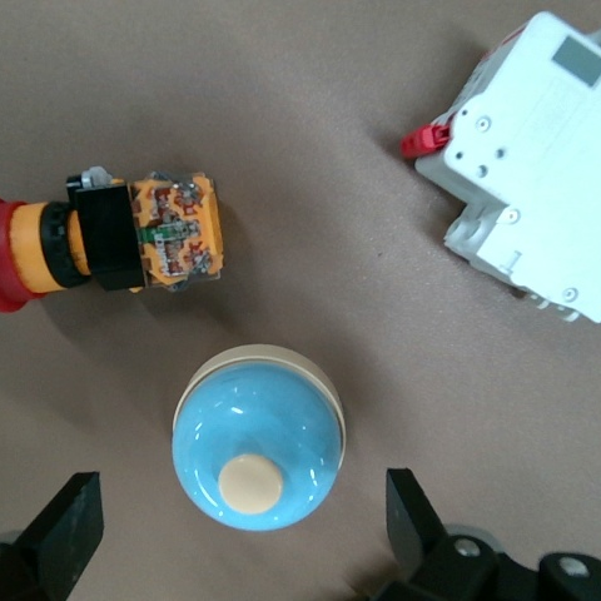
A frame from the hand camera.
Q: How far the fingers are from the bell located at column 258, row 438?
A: 23 millimeters
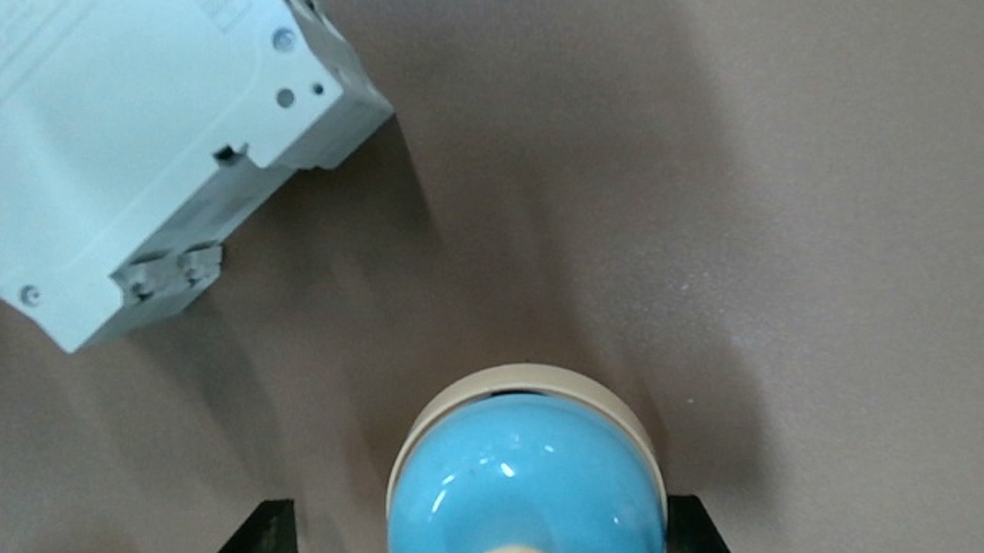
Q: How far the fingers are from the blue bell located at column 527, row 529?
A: 55 millimeters
